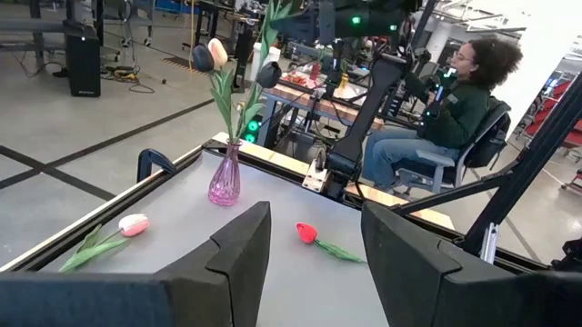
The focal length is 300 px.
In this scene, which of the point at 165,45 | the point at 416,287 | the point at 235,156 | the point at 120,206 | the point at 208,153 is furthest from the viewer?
the point at 165,45

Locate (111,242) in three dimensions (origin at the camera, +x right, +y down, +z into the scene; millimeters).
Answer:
(-293, 123, 472)

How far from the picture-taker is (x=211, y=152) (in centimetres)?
79.7

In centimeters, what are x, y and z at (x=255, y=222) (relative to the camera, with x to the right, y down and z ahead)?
(-1.1, 1.6, 8.4)

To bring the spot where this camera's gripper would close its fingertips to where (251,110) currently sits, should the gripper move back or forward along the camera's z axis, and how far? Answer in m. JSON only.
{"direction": "forward", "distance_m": 0.427}

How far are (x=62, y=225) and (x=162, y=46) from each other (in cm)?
455.2

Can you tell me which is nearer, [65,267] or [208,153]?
[65,267]

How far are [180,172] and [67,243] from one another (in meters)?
0.290

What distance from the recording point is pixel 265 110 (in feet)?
6.203

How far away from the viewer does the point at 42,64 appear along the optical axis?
3.095 m

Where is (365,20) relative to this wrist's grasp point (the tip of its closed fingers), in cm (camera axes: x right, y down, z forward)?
(10.1, -24.3, 34.1)

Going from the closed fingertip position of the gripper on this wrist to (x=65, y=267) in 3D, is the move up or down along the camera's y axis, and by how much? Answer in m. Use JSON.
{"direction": "down", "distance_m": 0.123}

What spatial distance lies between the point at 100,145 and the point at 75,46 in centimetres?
119.3

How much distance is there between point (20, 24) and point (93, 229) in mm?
3410

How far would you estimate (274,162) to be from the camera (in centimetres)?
86.3

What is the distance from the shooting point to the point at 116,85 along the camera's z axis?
3.324 meters

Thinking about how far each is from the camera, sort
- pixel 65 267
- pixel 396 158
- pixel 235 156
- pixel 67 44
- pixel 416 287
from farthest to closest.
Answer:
pixel 67 44 > pixel 396 158 > pixel 235 156 > pixel 65 267 > pixel 416 287

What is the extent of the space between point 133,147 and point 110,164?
302 millimetres

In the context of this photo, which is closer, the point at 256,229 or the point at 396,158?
the point at 256,229

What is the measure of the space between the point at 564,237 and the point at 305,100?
10.161 ft

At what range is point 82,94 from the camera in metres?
2.918

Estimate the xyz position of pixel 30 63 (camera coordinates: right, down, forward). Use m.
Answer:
(-2.802, -1.099, 3.112)

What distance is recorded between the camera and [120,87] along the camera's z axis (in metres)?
3.298

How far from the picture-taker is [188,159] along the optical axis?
74.3 centimetres

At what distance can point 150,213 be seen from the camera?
0.563 m

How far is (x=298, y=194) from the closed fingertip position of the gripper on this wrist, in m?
0.638

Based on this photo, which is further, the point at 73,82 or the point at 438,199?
the point at 73,82
